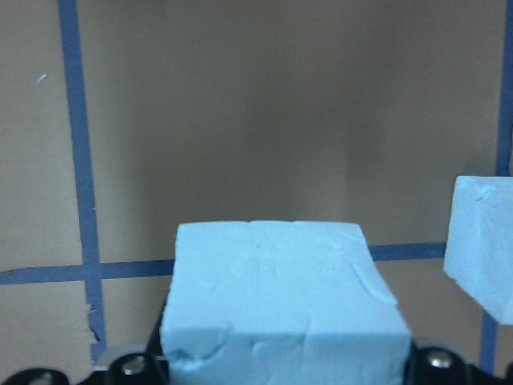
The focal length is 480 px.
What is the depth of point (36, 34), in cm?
26.1
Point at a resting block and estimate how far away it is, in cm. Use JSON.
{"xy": [511, 248], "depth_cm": 23.0}
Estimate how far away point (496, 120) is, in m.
0.275
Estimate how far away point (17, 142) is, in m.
0.271
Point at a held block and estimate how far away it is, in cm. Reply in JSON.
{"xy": [282, 289], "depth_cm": 12.7}
